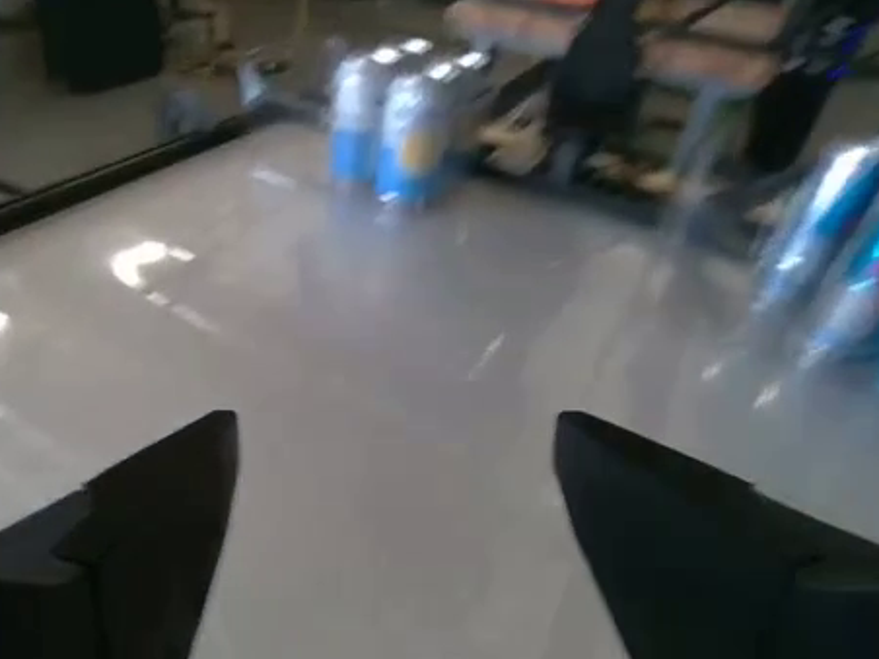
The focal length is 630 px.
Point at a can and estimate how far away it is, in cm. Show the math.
Location: (831, 203)
Endpoints: (791, 201), (847, 240)
Span in pixels = √((847 - 791)² + (240 - 201)²) = 68 px
Real span ≈ 5.5 cm
Distance = focal length × real span / span in pixels = 630 × 5.5 / 68 = 51.0 cm
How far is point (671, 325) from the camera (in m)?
0.52
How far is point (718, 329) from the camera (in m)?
0.52
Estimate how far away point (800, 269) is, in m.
0.54
